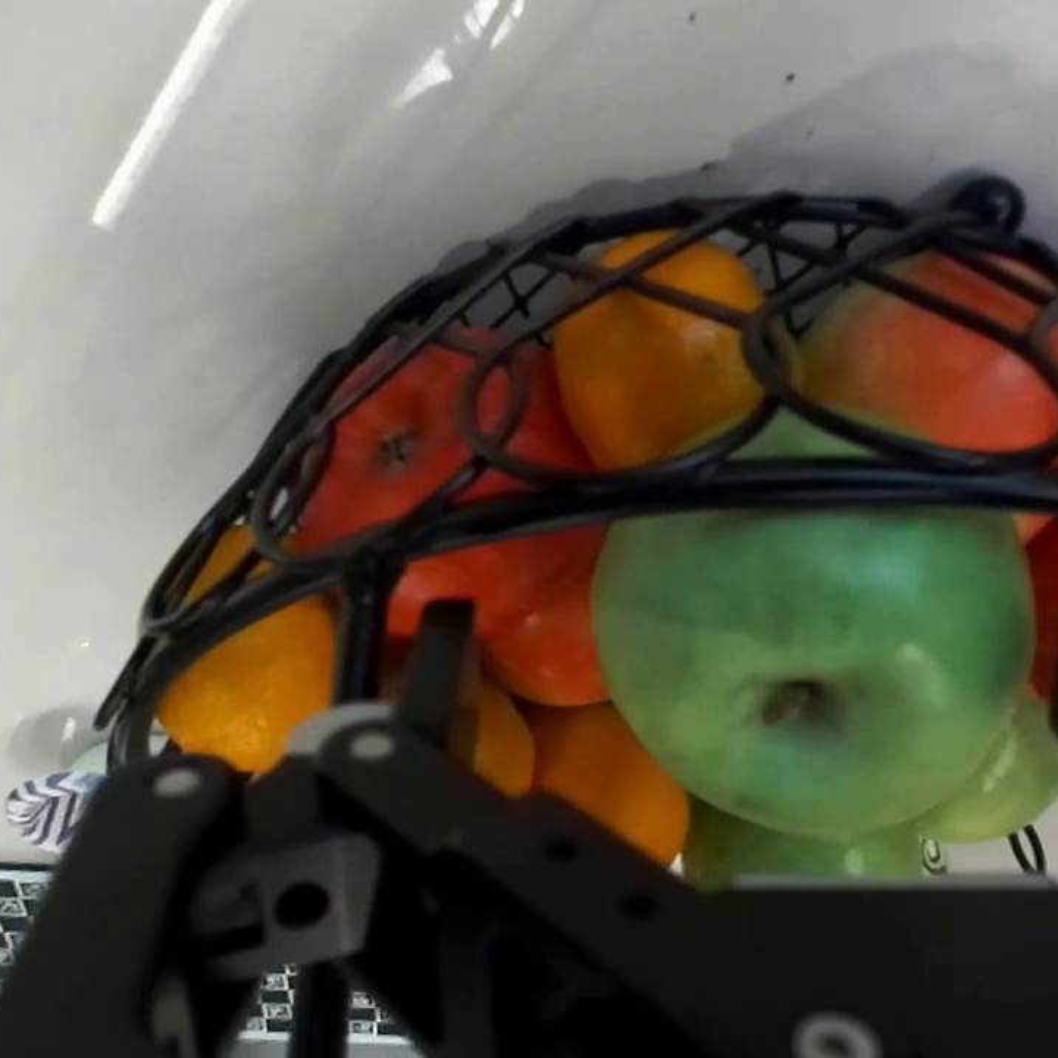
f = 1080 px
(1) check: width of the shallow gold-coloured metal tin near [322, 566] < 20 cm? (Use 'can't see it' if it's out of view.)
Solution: can't see it
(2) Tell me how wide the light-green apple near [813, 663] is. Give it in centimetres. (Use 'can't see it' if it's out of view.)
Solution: 6.5 cm
